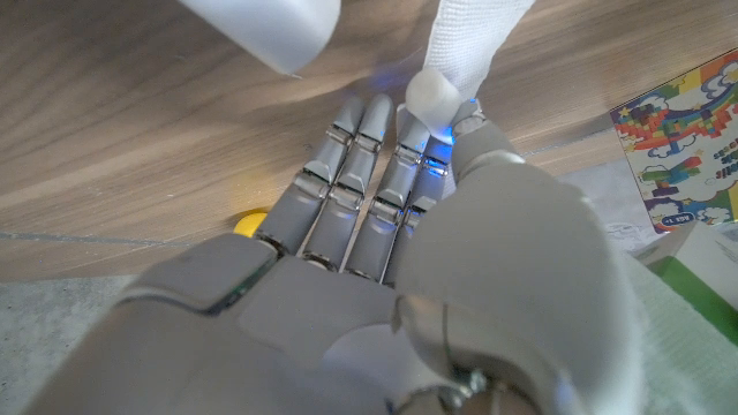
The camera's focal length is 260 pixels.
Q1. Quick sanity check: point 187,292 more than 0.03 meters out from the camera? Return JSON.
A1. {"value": true}

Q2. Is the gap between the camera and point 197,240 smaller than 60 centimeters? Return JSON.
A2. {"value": true}

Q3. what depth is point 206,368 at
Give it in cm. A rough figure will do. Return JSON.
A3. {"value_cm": 5}

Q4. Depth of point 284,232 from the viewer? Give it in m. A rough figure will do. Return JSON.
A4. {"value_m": 0.09}

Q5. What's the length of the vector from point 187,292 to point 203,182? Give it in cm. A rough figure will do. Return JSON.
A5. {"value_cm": 19}

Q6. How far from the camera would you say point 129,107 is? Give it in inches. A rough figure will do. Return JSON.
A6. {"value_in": 5}

